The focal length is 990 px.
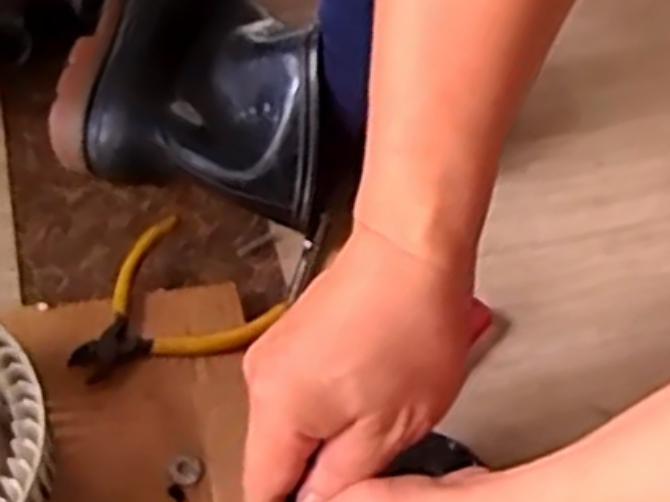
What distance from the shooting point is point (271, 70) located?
0.58 meters

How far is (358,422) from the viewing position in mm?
360

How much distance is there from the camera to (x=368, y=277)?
370 mm

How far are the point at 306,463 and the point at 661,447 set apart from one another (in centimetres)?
13.8

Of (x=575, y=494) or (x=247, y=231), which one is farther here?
(x=247, y=231)

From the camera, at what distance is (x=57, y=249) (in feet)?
1.91

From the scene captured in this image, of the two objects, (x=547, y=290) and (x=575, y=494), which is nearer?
(x=575, y=494)

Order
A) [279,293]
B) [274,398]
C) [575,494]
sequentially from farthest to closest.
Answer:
[279,293]
[274,398]
[575,494]

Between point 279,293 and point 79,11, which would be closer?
point 279,293

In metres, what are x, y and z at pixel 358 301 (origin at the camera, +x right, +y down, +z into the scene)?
(0.008, 0.019, 0.366)

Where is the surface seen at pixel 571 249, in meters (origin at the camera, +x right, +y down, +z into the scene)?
(0.138, 0.000, 0.603)

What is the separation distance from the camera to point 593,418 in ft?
1.73

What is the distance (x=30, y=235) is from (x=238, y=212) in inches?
4.99

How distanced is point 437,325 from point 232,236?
25.4 centimetres

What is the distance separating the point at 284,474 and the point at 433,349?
0.07 meters

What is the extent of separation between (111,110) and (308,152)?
11.6 cm

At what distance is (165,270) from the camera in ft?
1.90

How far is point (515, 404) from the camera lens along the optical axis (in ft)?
1.72

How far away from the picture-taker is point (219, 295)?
54.1 cm

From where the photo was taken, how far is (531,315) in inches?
22.47

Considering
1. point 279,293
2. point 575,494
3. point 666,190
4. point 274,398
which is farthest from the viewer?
point 666,190

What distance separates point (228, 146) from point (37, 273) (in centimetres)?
13.5

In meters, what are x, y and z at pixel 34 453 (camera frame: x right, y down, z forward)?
(-0.130, 0.087, 0.412)
